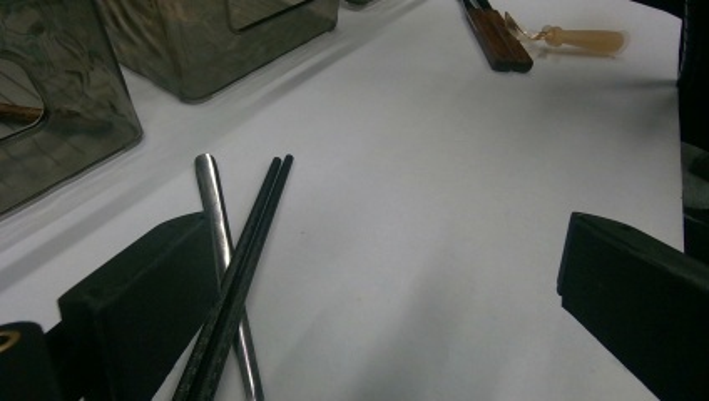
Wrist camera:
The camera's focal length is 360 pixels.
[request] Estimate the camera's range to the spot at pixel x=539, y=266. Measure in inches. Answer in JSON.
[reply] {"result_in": 6.6}
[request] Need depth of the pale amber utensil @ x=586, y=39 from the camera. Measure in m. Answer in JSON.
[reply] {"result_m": 0.310}
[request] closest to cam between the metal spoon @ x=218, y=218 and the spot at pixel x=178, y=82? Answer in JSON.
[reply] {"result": "metal spoon @ x=218, y=218"}
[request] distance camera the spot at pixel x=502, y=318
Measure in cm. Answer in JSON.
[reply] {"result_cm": 14.9}
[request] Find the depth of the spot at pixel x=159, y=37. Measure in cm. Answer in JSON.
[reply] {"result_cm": 18.3}
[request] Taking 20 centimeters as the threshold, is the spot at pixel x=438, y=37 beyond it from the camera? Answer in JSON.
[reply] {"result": true}
